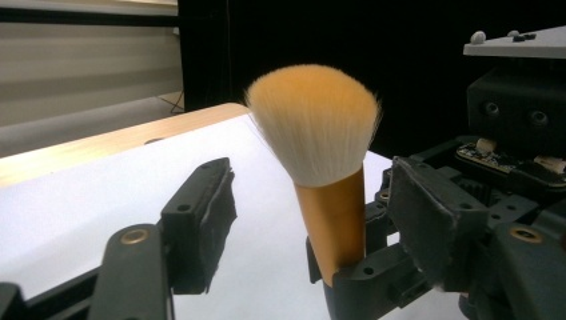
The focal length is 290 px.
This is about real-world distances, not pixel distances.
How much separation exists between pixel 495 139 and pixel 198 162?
0.346 m

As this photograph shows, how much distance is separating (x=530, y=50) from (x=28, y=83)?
157.4 centimetres

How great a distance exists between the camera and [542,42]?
0.119 m

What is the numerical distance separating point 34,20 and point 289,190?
925 millimetres

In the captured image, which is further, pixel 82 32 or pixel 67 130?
pixel 67 130

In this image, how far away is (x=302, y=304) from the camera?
0.245 m

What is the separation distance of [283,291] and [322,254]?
0.590 ft

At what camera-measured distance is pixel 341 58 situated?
1.080 metres

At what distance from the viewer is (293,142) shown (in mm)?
75

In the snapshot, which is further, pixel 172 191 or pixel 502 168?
pixel 172 191

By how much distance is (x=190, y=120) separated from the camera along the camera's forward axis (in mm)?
561

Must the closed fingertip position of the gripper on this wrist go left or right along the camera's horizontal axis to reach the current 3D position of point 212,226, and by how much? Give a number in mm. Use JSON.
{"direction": "left", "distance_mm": 28}

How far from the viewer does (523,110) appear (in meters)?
0.128

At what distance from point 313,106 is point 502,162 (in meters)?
0.118

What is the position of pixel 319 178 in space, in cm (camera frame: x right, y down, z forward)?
(1.0, 0.5, 8.0)

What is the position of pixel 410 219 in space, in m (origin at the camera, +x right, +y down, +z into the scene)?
(0.038, 0.018, 0.087)

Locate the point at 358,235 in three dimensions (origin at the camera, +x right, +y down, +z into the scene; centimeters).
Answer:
(2.4, 2.4, 9.4)

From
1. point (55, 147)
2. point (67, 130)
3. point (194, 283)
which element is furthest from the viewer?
point (67, 130)

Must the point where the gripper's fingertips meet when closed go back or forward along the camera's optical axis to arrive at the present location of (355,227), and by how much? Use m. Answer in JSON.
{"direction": "back", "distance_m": 0.022}

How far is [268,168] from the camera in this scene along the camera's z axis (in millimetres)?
421

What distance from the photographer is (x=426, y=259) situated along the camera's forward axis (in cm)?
7.8

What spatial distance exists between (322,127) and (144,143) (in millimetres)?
451

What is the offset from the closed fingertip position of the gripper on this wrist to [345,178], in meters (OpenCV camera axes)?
(0.008, -0.002, -0.031)

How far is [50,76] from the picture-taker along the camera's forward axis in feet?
4.003

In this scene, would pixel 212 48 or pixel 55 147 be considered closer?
pixel 55 147

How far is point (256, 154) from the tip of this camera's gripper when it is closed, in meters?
0.344

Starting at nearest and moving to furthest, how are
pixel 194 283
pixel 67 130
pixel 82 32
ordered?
pixel 194 283, pixel 82 32, pixel 67 130
